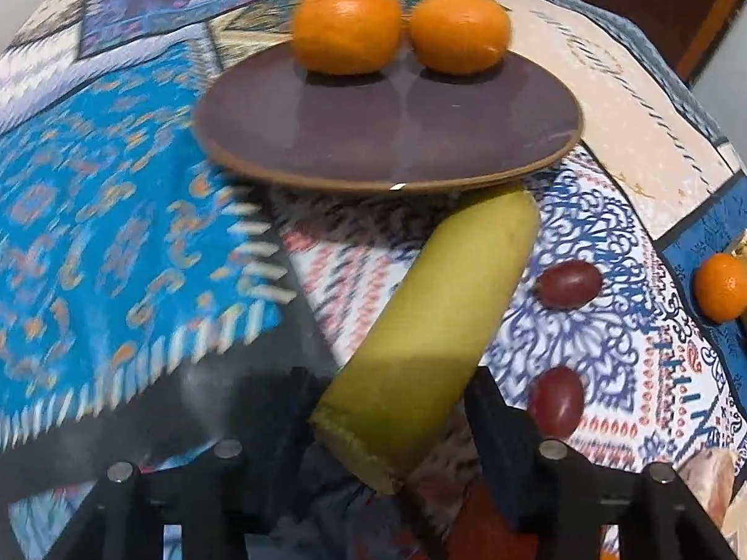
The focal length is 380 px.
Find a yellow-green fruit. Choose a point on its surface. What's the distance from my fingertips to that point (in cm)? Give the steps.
Where the fingertips would meet: pixel (392, 379), depth ≈ 13.1 cm
Yellow-green fruit: pixel (382, 413), depth ≈ 9.6 cm
Forward = object depth - fingertip depth = 9.6 - 13.1 = -3.5 cm
Right of the fingertips ≈ -0.2 cm
Down from the fingertips ≈ 0.0 cm
Straight-line distance = √(forward² + right² + down²) = √((-3.5)² + (-0.2)² + 0.0²) = 3.5 cm
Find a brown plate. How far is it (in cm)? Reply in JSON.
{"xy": [403, 128], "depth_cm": 17.6}
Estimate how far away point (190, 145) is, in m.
0.157
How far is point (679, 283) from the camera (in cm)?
16.1
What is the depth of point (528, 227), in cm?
13.6
